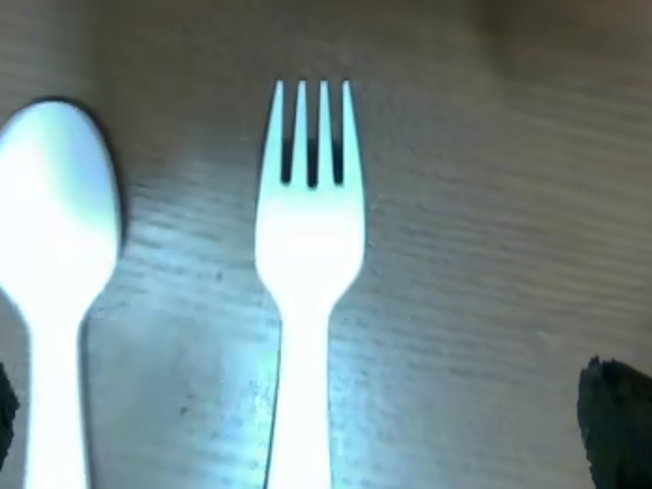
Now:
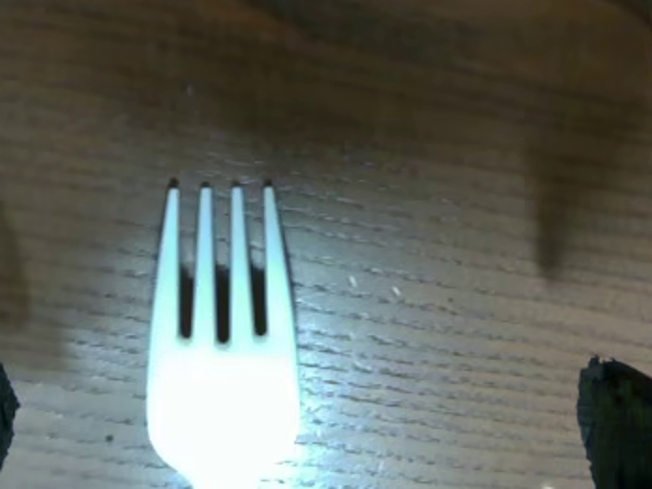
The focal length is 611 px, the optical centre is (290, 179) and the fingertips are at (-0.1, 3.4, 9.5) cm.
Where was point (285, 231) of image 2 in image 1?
[356, 112]
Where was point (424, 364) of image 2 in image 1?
[453, 228]
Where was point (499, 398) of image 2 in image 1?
[509, 259]
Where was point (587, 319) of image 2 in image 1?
[576, 197]
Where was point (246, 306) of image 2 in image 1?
[328, 164]
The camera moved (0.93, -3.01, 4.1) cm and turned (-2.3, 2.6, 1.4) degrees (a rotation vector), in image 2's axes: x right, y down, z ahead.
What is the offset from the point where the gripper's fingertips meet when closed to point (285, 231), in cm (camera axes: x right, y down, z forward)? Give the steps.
Match in image 1: (356, 112)
Lens distortion: small
Corrected for the turn = (356, 112) rotated by (2.3, -2.6, -1.4) degrees = (326, 86)
Disparity in y = 86 − 231 = -145 px
Pixels from centre = 86 − 179 = -93 px
Depth = (focal length × move down − pixels from centre × move ahead) / disparity = (611 × (-3.01) − (-93) × 4.1) / (-145) = (-1839.11 − (-381.3)) / (-145) = -1457.81 / (-145) = 10.1 cm
Right of the camera = (x − centre x) × depth / focal length = (285 − 290) × 10.1 / 611 = -0.1 cm
Down from the camera = (y − centre y) × depth / focal length = (231 − 179) × 10.1 / 611 = 0.9 cm
Offset = (right, down, depth) − fingertips = (-0.1, 0.9, 10.1) − (-0.1, 3.4, 9.5) = (0.0, -2.5, 0.6) cm
Between the fingers? no
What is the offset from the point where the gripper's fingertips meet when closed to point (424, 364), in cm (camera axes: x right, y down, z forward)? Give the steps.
Match in image 1: (453, 228)
Lens distortion: small
Corrected for the turn = (453, 228) rotated by (2.3, -2.6, -1.4) degrees = (424, 199)
Disparity in y = 199 − 364 = -165 px
Pixels from centre = 199 − 179 = 20 px
Depth = (focal length × move down − pixels from centre × move ahead) / disparity = (611 × (-3.01) − 20 × 4.1) / (-165) = (-1839.11 − 82) / (-165) = -1921.11 / (-165) = 11.6 cm
Right of the camera = (x − centre x) × depth / focal length = (424 − 290) × 11.6 / 611 = 2.5 cm
Down from the camera = (y − centre y) × depth / focal length = (364 − 179) × 11.6 / 611 = 3.5 cm
Offset = (right, down, depth) − fingertips = (2.5, 3.5, 11.6) − (-0.1, 3.4, 9.5) = (2.6, 0.1, 2.1) cm
Between the fingers? no
